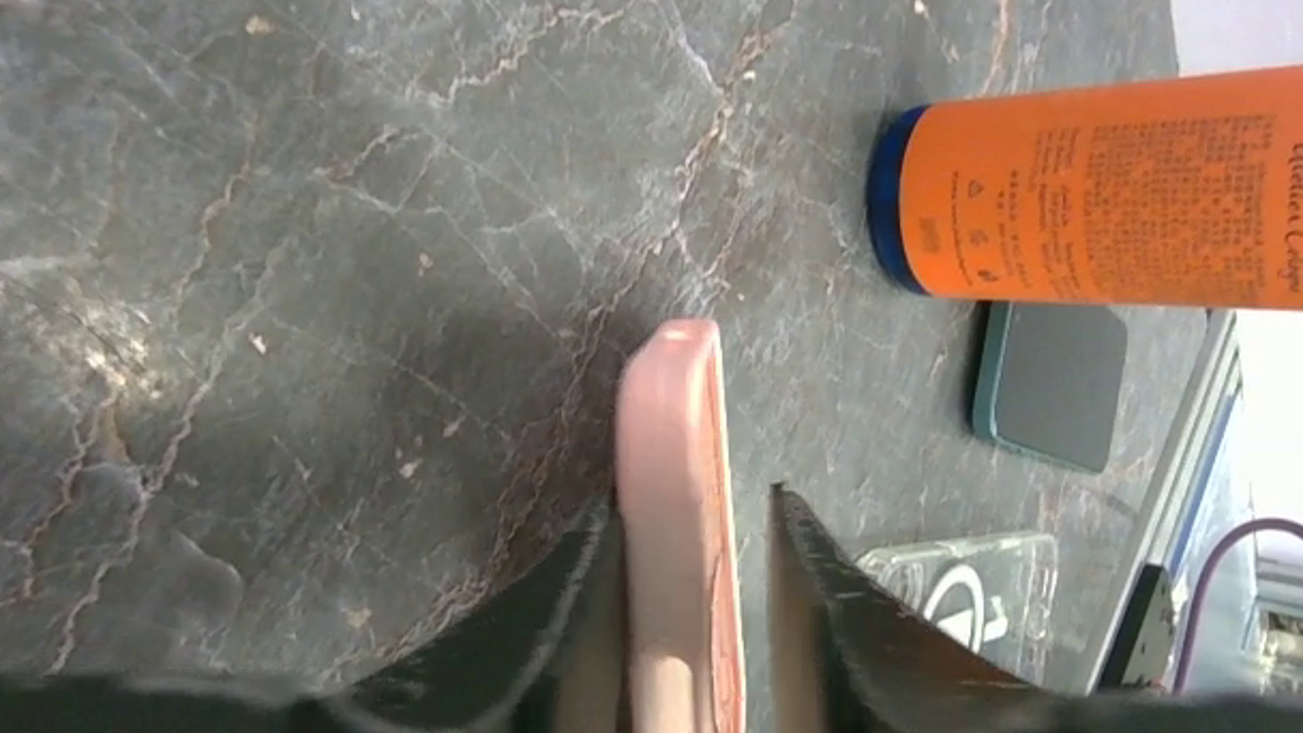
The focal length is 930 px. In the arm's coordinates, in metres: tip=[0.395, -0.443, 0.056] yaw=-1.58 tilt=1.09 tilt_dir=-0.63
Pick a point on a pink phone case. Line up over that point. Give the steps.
Pink phone case: pixel (671, 386)
Spot straight below the gripper: (530, 479)
Gap right in the image ≈ -0.007 m (measured in the arm's xy plane; from this camera angle, the point appears right of the landing spot)
Gap up in the image ≈ 0.021 m
Image right, in the arm's axes = (cos(yaw), sin(yaw)) = (cos(-1.58), sin(-1.58)) = (-0.009, -1.000)
Image up, in the arm's axes = (-sin(yaw), cos(yaw)) = (1.000, -0.009)
Move = gap right × image right + gap up × image up = -0.007 × (-0.009, -1.000) + 0.021 × (1.000, -0.009) = (0.021, 0.007) m
Goal = tip + move = (0.395, -0.443) + (0.021, 0.007) = (0.416, -0.436) m
Distance to move = √(0.021² + 0.007²) = 0.022 m
Lined up before the move (within 0.02 m)? 0.022 ≥ 0.02, so no
